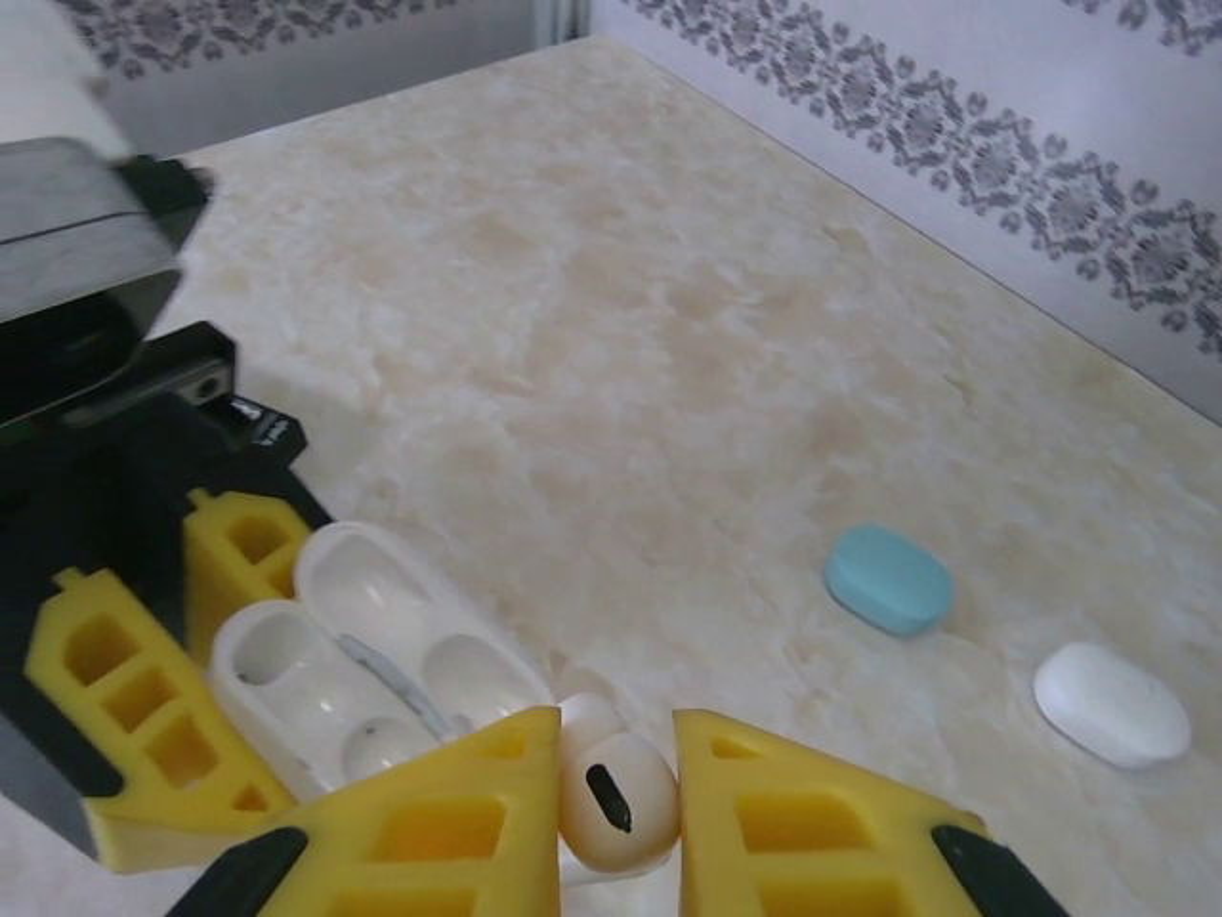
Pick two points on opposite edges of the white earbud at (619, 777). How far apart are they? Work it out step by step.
Real size ≈ 1.7 cm
Opposite edges: (619, 715), (619, 870)
Apparent size = 870 - 715 = 155 px
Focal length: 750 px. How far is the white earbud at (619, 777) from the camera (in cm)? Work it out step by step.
Distance from the camera = focal length · real size / apparent size = 750 · 1.7 / 155 = 8.2 cm
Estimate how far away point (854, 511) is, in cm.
40.9
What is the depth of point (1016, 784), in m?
0.326
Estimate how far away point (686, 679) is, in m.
0.345
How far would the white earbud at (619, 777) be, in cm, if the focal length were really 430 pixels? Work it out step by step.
Distance from the camera = focal length · real size / apparent size = 430 · 1.7 / 155 = 4.7 cm
